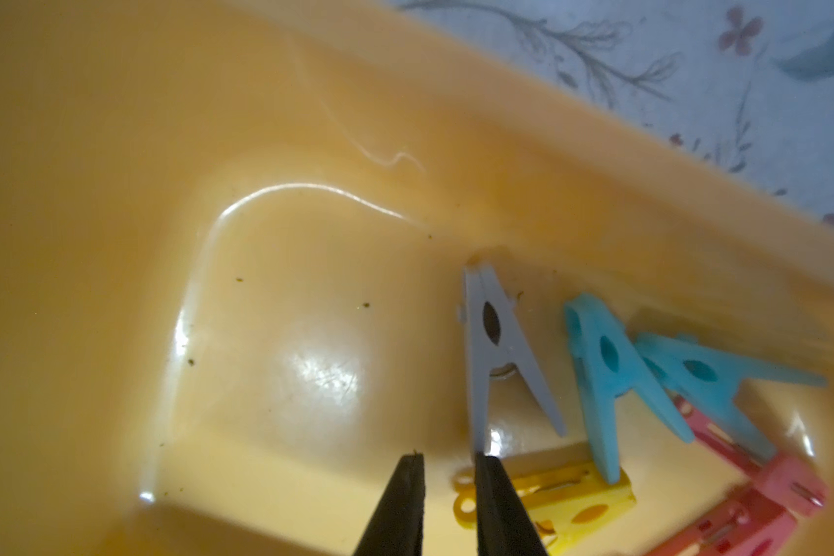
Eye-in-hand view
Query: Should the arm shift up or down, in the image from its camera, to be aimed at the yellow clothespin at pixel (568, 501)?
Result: down
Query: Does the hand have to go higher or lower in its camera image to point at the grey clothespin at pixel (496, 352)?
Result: up
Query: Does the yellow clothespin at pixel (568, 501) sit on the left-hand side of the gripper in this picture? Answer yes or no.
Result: no
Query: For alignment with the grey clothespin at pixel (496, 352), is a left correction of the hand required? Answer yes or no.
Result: no
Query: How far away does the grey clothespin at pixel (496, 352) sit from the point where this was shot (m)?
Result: 0.103 m
